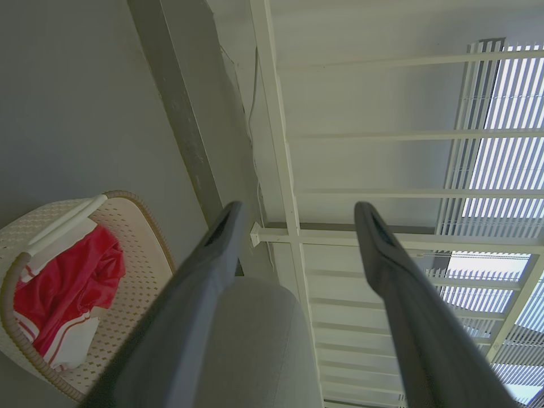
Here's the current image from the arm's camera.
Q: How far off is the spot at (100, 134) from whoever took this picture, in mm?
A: It's about 529 millimetres away.
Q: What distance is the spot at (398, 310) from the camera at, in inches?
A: I'd say 2.6 inches.
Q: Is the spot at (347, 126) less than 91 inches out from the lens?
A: Yes
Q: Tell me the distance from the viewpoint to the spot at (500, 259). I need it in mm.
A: I'd estimate 975 millimetres.
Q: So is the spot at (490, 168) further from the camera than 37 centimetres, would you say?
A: Yes
